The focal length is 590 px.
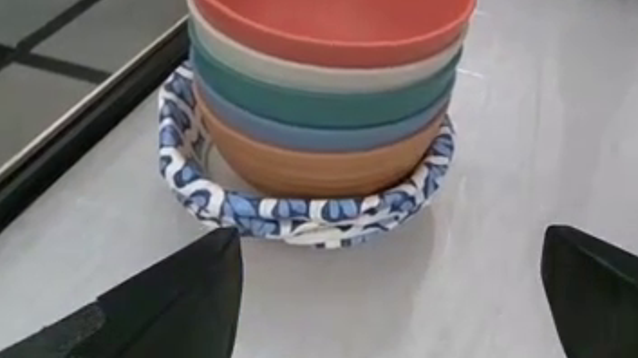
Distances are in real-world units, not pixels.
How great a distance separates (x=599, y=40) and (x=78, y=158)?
1.663 ft

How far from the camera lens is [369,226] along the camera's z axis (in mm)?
335

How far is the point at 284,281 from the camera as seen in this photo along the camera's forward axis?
0.361 metres

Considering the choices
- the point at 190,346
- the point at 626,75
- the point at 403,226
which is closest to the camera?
the point at 190,346

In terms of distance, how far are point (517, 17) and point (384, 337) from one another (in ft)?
1.405

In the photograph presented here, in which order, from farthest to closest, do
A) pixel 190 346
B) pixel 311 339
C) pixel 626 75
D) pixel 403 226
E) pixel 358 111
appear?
pixel 626 75 → pixel 403 226 → pixel 311 339 → pixel 358 111 → pixel 190 346

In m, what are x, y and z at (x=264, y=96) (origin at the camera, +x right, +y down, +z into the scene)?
(-0.027, -0.041, 0.289)

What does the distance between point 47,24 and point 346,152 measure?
2.197 metres

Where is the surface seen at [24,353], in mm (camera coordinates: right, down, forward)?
(-32, 19, 64)

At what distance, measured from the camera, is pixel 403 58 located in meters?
0.273

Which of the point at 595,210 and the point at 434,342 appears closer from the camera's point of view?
the point at 434,342

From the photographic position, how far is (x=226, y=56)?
0.287m

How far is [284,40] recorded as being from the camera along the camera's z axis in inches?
10.35

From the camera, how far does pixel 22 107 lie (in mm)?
1783

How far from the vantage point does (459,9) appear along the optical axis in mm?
303

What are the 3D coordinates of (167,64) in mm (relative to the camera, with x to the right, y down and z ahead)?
(-132, -101, 512)

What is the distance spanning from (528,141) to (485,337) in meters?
0.190

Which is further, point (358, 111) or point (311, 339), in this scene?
point (311, 339)

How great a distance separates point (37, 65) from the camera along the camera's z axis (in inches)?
77.35

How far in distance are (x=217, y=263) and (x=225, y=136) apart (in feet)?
0.784

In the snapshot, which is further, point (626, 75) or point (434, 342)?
point (626, 75)

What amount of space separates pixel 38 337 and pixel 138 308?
0.012m

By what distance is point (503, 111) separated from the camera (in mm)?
493
